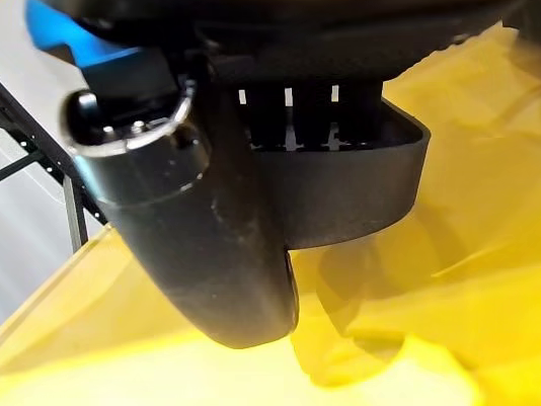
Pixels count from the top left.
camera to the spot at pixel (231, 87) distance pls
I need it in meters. Roughly 0.068 m
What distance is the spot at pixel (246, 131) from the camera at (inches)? Roughly 3.9 in
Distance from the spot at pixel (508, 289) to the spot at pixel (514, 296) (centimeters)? Roughly 0.3 cm
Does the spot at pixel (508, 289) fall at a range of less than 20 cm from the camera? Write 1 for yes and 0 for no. 1
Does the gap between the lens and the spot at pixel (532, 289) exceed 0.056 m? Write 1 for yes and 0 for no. 1
